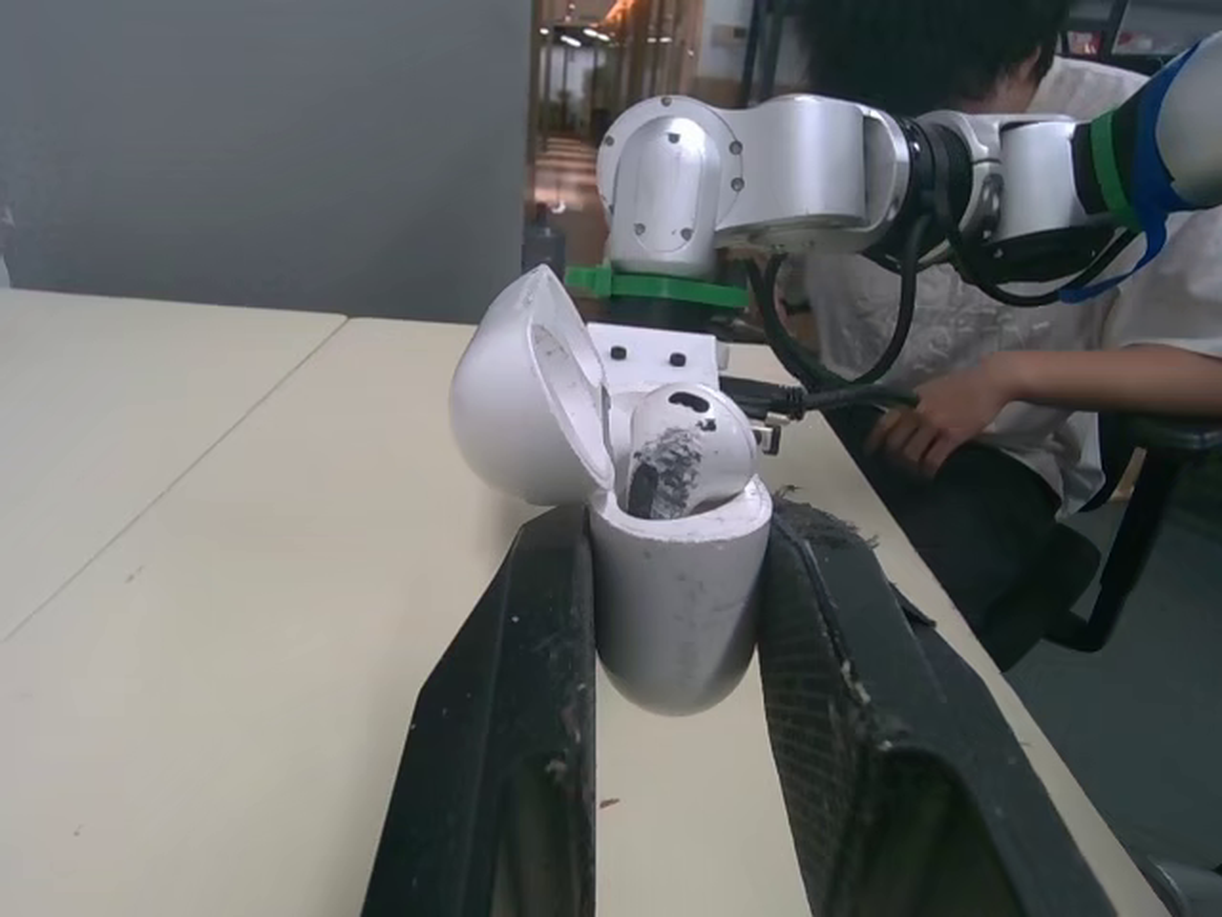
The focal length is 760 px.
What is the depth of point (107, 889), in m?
0.191
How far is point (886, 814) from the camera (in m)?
0.060
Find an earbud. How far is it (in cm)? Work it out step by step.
Pixel: (694, 440)
Endpoints: (690, 384), (690, 514)
Size in the image = 514 - 384 = 130 px
True size: about 1.4 cm
Distance from the camera = focal length * true size / size in the image = 760 * 1.4 / 130 = 8.2 cm
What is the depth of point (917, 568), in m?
0.353
